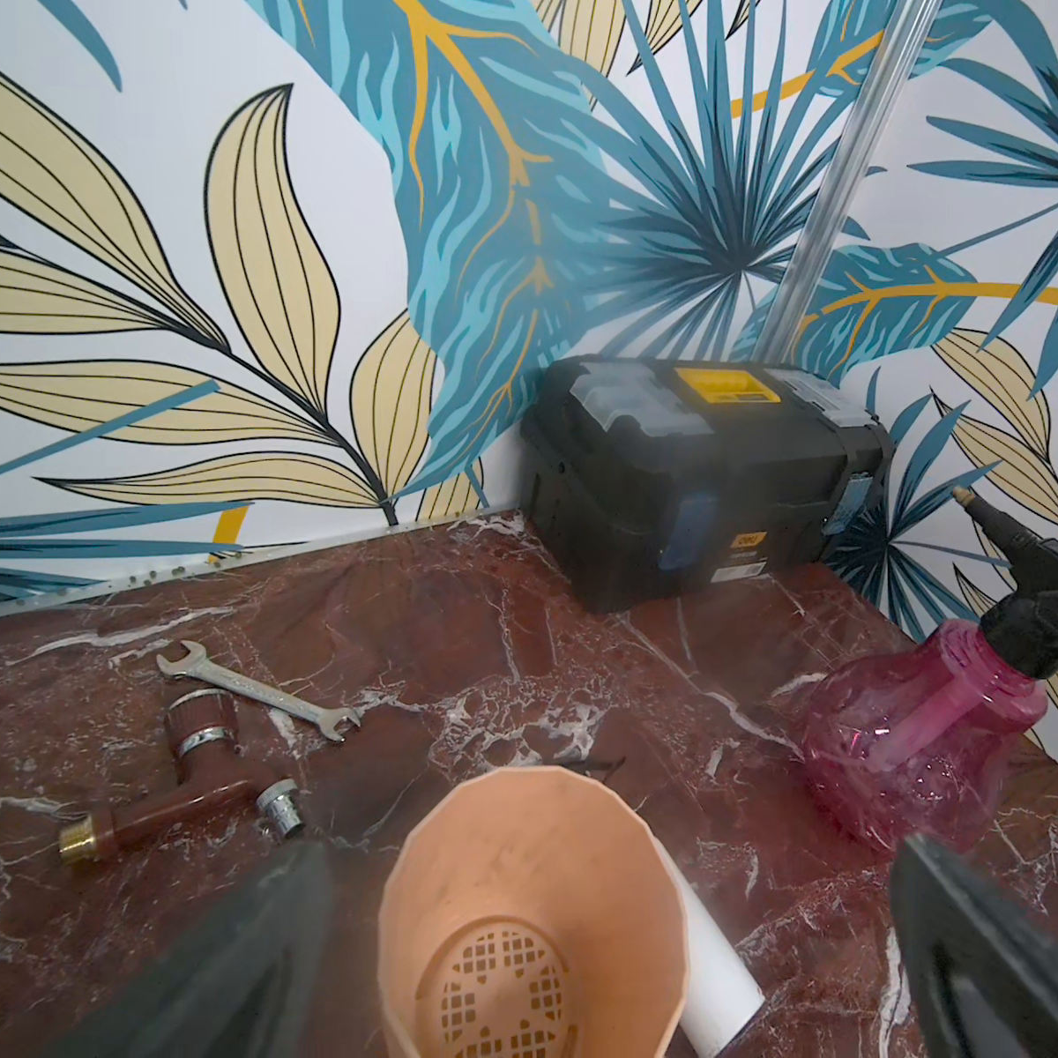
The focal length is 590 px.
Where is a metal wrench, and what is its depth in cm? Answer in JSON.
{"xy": [192, 666], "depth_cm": 42.5}
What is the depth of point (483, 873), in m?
0.35
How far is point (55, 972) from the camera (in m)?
0.29
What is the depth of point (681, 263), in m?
0.69
